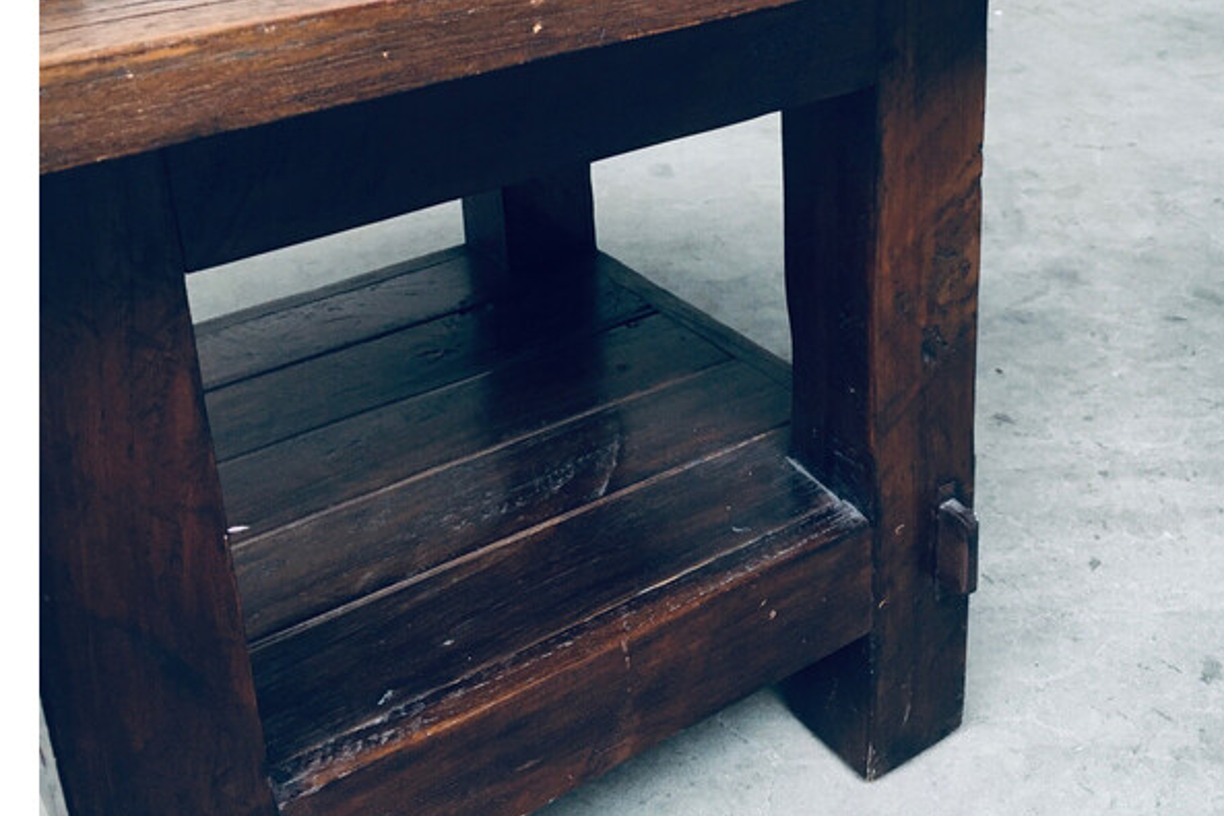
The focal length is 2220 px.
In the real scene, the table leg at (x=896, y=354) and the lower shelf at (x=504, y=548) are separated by 214 mm, point to point.
